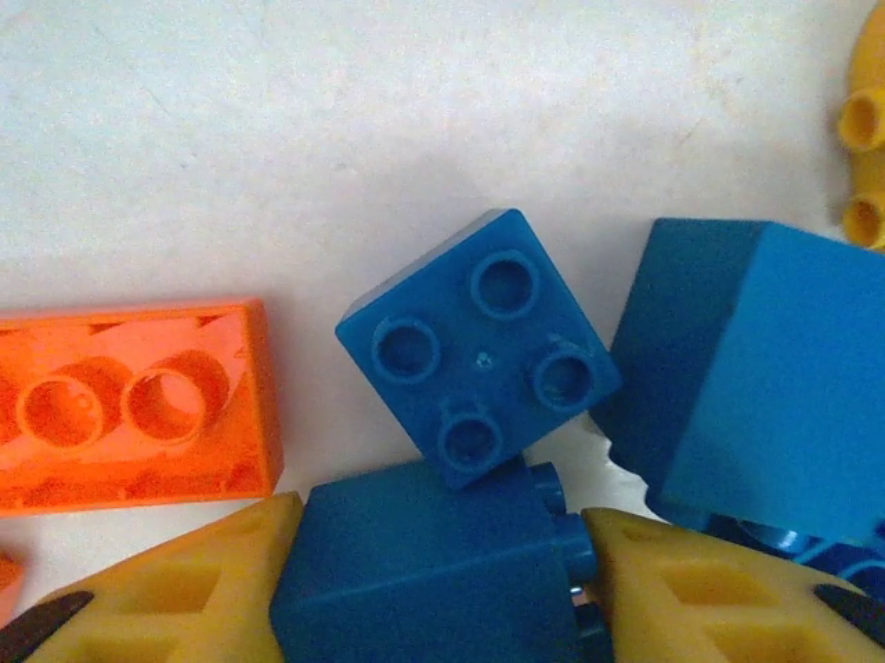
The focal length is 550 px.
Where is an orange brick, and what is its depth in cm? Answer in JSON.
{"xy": [132, 408], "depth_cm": 8.6}
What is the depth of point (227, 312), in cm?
8.5
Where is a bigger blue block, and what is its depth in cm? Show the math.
Location: (754, 387)
Opposite edges: (736, 518), (745, 221)
Size in pixels = sqrt((745 - 736)^2 + (518 - 221)^2) = 297 px
True size: about 4.0 cm
Distance = focal length * true size / size in pixels = 550 * 4.0 / 297 = 7.4 cm
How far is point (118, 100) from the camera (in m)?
0.09
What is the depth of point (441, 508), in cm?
8.2
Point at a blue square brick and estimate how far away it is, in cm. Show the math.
Location: (477, 348)
Opposite edges: (390, 409), (570, 290)
Size in pixels = sqrt((570 - 390)^2 + (409 - 290)^2) = 216 px
True size: about 3.1 cm
Distance = focal length * true size / size in pixels = 550 * 3.1 / 216 = 7.9 cm
